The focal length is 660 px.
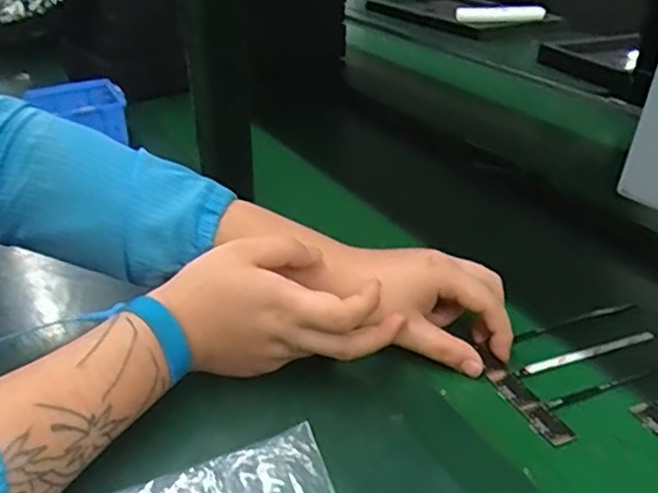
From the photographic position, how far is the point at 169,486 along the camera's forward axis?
0.41 metres

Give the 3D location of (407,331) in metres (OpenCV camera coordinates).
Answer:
(0.059, 0.064, 0.502)

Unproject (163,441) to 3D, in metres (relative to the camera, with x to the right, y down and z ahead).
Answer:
(-0.115, 0.136, 0.454)

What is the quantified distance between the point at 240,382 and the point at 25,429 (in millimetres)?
160

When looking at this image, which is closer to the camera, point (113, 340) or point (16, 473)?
point (16, 473)

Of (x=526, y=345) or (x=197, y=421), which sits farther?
(x=526, y=345)

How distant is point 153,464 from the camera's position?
43.2 cm

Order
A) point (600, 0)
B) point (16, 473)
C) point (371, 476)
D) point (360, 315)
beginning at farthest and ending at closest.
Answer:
point (600, 0) > point (360, 315) > point (371, 476) > point (16, 473)

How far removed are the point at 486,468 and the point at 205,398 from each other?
0.663ft

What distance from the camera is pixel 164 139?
1.11 meters

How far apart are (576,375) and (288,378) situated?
0.22 metres

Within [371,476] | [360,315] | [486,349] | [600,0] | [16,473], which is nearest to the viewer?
[16,473]

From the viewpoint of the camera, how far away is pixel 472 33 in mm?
1575

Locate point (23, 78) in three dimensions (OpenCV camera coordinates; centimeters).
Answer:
(-94.6, -52.1, 200.2)

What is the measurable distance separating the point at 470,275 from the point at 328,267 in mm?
113

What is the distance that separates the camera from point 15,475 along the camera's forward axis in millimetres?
366

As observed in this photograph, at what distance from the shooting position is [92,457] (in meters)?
0.42

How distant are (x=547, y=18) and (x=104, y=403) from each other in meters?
1.61

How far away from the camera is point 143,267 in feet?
1.78

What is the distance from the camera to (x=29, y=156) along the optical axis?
1.736 ft

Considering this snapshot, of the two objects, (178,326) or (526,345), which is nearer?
(178,326)

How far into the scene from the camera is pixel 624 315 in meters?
0.57

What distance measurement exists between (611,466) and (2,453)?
373 mm
